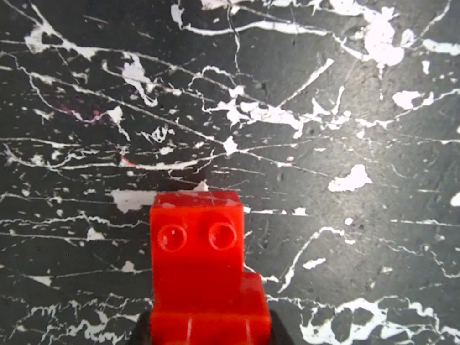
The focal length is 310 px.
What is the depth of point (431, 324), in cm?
15.6
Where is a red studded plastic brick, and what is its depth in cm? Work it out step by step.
Position in the image: (209, 318)
Endpoints: (153, 309), (267, 309)
Span in the image = 267 - 153 = 114 px
Actual span ≈ 2.9 cm
Distance = focal length · actual span / span in the image = 310 · 2.9 / 114 = 7.9 cm
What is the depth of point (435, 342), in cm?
15.8
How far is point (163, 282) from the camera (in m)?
0.084
